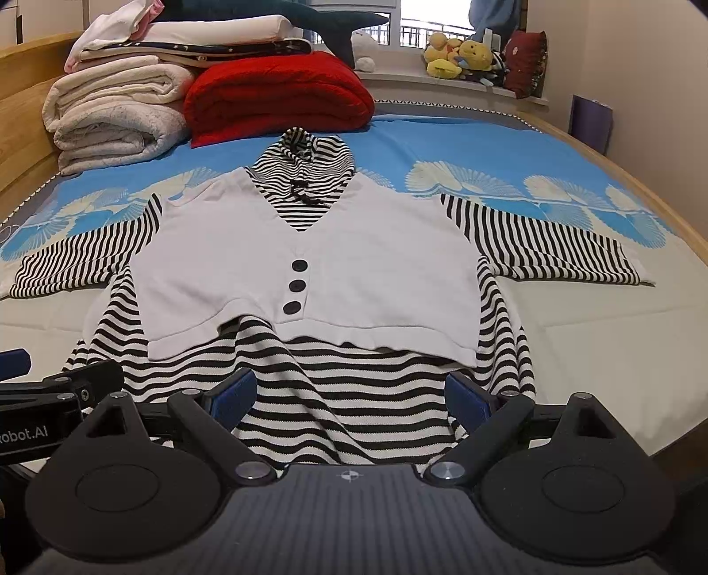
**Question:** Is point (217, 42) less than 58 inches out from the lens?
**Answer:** Yep.

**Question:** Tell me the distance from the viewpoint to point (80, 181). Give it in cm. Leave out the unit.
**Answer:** 75.6

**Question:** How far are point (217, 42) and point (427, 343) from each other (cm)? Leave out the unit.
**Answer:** 105.6

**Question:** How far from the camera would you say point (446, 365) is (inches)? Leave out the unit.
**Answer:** 12.1

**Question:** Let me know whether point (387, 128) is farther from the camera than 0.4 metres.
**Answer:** Yep.

